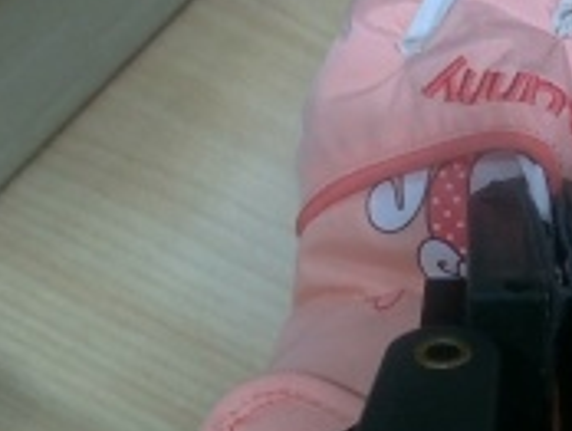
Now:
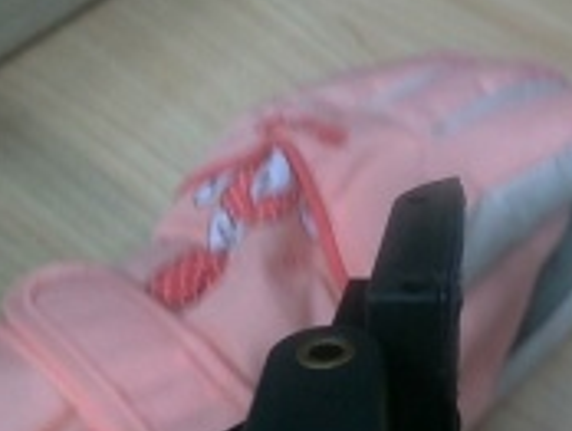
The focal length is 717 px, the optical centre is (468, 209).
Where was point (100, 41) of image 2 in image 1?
[152, 95]
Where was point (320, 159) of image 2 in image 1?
moved
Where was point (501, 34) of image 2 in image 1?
hidden
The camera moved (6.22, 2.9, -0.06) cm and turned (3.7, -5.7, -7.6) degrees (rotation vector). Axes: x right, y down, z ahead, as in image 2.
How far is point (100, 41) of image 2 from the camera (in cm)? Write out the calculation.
Match in image 1: (152, 95)
Lens distortion: small
Corrected for the turn = (152, 95) rotated by (-3.7, 5.7, 7.6) degrees = (250, 111)
Parallax in x = 250 - 100 = 150 px
Pixels from centre = 250 - 468 = -218 px
Depth = (focal length * move right - pixels from centre * move ahead) / parallax = (717 * 6.22 - (-218) * (-0.06)) / 150 = (4459.74 - 13.08) / 150 = 4446.66 / 150 = 29.6 cm
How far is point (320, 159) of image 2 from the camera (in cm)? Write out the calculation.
Match in image 1: it moved, so can't triangulate
Depth by eye ~ 16.2 cm
